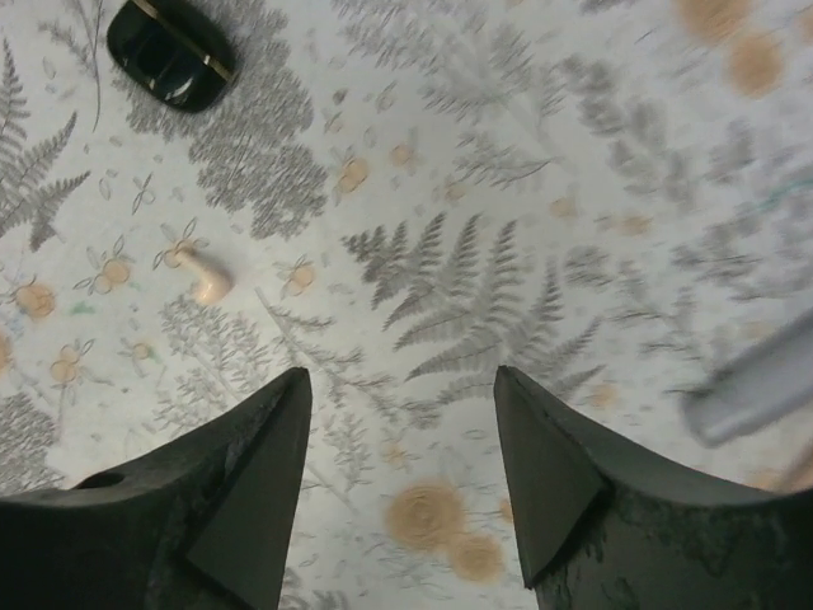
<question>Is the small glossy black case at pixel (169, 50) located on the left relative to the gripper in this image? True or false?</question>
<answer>true</answer>
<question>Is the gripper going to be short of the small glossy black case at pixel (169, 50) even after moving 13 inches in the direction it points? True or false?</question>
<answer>false</answer>
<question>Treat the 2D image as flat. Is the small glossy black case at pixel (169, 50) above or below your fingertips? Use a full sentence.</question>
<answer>In the 2D image, the small glossy black case at pixel (169, 50) is above the fingertips.</answer>
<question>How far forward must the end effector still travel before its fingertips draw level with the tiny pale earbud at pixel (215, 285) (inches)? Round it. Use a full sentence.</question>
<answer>The along-axis distance from the fingertips to the tiny pale earbud at pixel (215, 285) works out to 4 inches.</answer>
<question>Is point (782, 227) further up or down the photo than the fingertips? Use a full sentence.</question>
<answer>In the photo, point (782, 227) appears further up.</answer>
